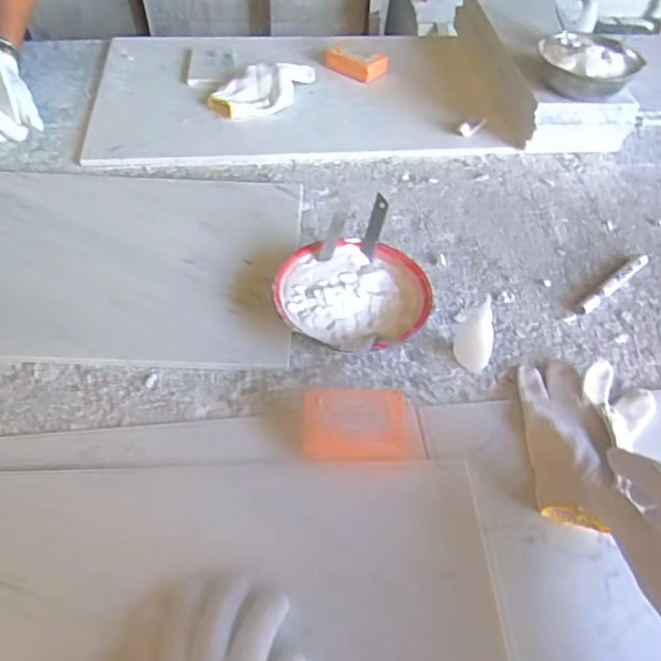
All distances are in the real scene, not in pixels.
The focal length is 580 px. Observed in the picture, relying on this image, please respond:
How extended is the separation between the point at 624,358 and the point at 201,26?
5.633 ft

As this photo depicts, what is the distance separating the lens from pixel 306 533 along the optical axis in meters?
0.47

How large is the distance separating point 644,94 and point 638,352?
1.928ft

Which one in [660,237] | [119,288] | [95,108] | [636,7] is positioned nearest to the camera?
[119,288]

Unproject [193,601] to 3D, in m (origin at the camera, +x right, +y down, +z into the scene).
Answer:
(-0.100, 0.198, 0.426)

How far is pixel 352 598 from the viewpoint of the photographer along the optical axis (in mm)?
446

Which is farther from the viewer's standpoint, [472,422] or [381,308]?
[381,308]

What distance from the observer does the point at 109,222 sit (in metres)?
0.72

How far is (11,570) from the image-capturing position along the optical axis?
0.45 meters

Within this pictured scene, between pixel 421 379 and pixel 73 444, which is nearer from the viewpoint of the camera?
pixel 73 444

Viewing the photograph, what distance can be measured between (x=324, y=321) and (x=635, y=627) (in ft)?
1.22

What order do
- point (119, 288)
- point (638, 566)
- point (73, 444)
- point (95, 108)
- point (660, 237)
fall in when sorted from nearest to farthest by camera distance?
point (638, 566) < point (73, 444) < point (119, 288) < point (660, 237) < point (95, 108)

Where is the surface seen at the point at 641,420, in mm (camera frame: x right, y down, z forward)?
(303, 88, 568)

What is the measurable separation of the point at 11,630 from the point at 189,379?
256 mm

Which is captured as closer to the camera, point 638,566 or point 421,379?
point 638,566

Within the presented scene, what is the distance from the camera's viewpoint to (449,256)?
2.400 ft

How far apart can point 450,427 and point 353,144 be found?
490 millimetres

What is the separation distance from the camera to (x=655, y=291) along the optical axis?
0.71 m

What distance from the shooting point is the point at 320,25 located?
189.6 centimetres

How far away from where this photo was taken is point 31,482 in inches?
19.70

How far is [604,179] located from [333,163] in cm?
39.8

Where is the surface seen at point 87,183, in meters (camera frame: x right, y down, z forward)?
(-0.323, -0.196, 0.776)

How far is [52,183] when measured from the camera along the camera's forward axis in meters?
0.77
